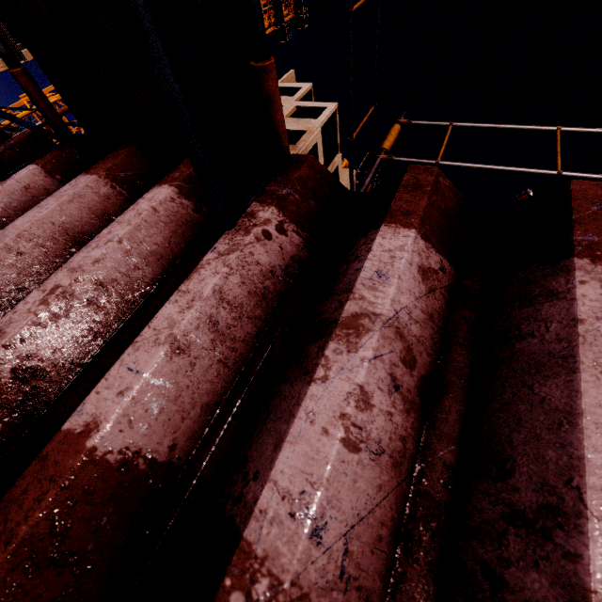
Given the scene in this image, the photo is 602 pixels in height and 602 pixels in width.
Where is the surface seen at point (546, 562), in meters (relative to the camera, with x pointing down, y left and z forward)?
(0.42, -0.39, 0.48)

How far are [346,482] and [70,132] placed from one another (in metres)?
2.30

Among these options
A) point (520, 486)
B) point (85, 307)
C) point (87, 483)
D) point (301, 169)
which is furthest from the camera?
point (301, 169)

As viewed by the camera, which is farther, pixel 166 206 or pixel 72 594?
pixel 166 206

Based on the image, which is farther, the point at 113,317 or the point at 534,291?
the point at 113,317

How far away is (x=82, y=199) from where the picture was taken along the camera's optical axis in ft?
4.60

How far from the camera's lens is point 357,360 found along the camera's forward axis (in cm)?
69

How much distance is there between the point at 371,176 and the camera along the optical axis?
6.01ft

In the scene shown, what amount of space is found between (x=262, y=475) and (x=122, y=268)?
897mm

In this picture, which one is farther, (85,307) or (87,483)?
(85,307)

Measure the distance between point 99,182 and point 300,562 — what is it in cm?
170

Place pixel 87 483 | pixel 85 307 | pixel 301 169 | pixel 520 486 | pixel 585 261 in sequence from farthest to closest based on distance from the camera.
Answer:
pixel 301 169
pixel 85 307
pixel 585 261
pixel 87 483
pixel 520 486

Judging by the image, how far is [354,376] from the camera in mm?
671

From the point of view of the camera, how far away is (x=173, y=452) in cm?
74

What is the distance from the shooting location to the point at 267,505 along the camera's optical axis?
0.55 meters

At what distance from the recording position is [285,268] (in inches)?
41.4

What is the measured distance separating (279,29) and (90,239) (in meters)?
40.6

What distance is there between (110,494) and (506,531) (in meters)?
0.79

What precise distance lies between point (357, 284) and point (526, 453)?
1.66ft

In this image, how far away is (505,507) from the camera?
0.56 meters

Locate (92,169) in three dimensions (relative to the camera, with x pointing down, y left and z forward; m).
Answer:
(-0.65, 1.04, 1.50)

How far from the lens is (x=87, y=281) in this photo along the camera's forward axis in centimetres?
104

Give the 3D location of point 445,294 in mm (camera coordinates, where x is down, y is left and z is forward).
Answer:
(-18, -437, 910)
